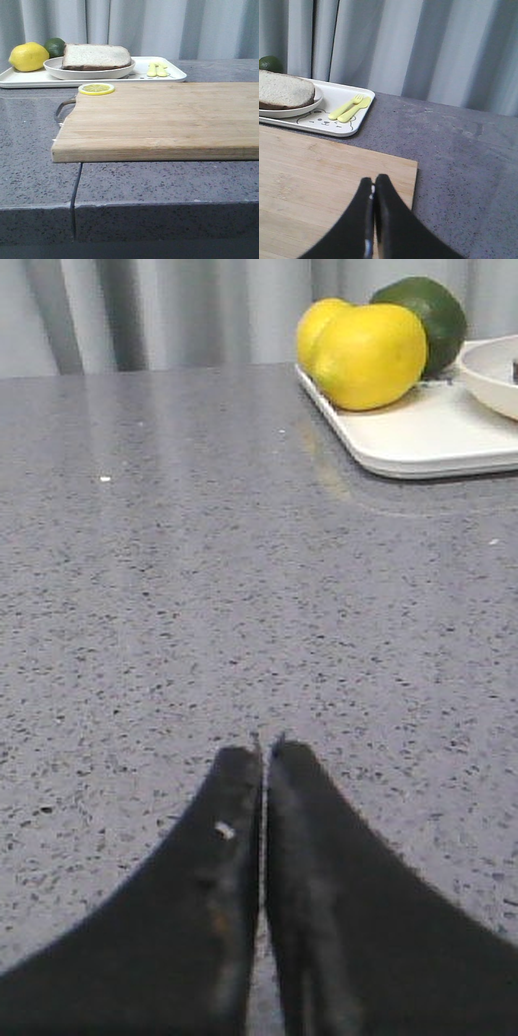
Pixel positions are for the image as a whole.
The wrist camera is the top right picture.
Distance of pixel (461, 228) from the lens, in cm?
34.7 cm
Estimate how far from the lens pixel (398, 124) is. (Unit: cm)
59.0 cm
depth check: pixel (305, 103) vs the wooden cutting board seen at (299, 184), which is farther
pixel (305, 103)
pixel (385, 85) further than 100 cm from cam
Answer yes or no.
no
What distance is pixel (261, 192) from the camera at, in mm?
325 mm
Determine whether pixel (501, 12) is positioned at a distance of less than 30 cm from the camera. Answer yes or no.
no
